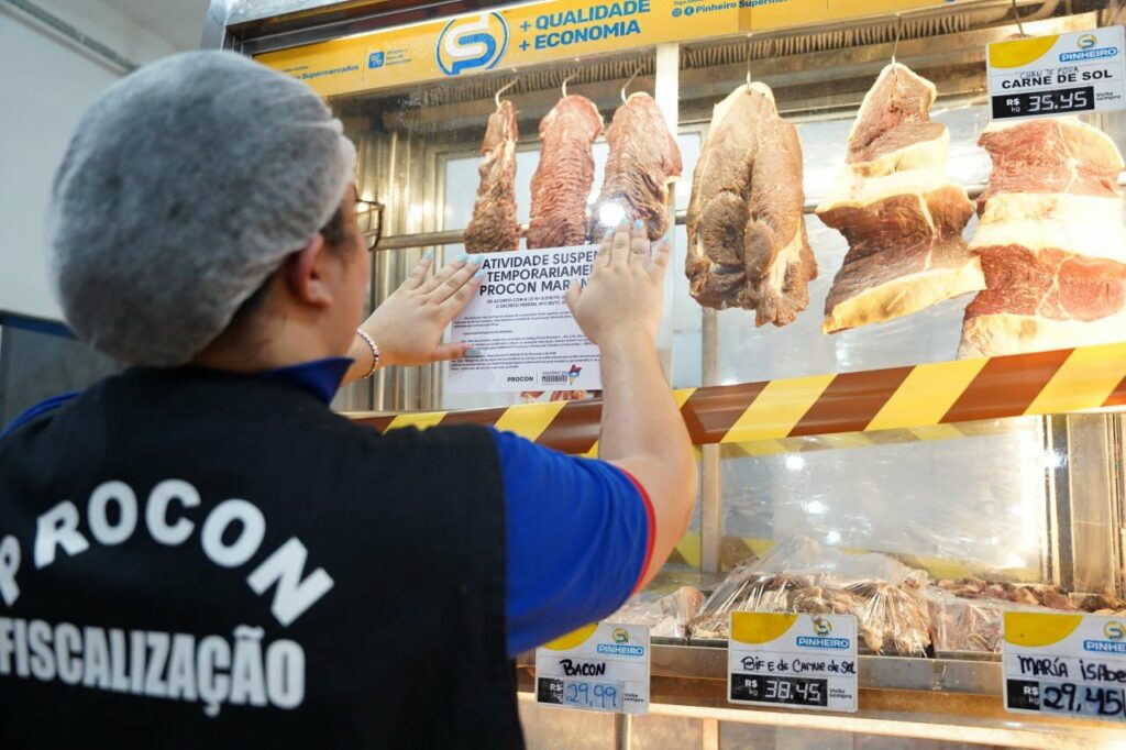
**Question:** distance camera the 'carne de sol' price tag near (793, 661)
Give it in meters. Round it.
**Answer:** 1.5 meters

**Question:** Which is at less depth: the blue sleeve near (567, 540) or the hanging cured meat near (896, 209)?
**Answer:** The blue sleeve

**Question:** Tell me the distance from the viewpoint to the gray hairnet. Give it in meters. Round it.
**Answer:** 1.1 meters

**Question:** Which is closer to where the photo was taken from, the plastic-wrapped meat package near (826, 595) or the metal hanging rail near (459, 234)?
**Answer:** The plastic-wrapped meat package

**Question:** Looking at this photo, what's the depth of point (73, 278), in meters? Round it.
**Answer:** 1.1 meters

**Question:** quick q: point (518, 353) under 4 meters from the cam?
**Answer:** Yes

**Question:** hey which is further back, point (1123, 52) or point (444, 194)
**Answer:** Point (444, 194)

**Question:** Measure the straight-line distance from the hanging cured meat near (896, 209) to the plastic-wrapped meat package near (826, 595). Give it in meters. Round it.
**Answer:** 0.5 meters

